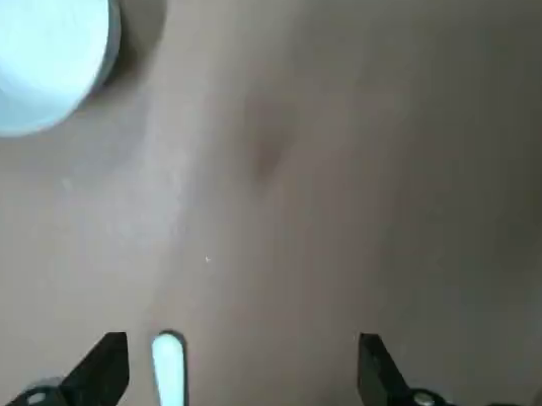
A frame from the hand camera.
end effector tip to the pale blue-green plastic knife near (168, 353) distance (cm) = 14.5
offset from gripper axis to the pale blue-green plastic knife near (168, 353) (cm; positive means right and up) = (-6.3, -6.5)
